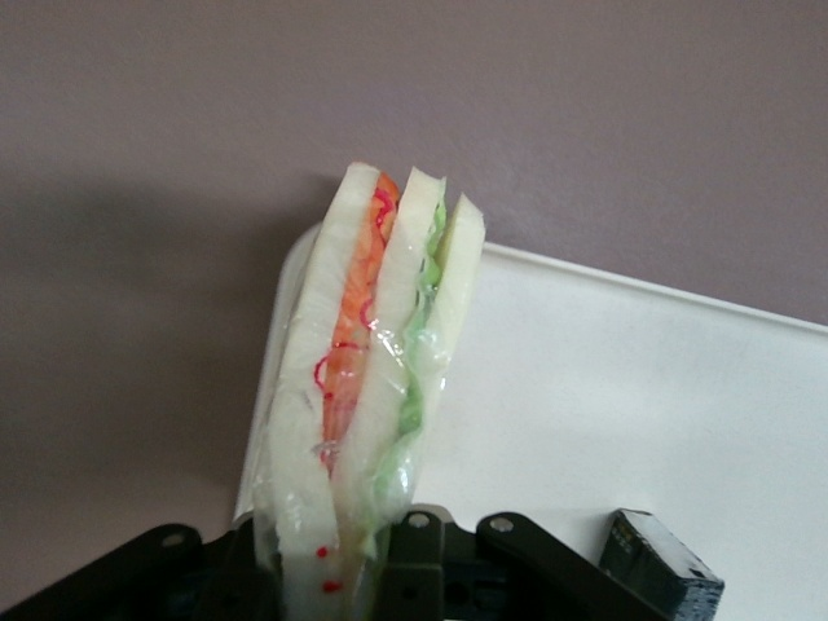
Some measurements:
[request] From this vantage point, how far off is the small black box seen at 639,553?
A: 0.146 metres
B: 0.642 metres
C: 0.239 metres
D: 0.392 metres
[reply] C
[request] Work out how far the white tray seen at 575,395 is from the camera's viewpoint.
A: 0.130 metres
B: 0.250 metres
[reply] B
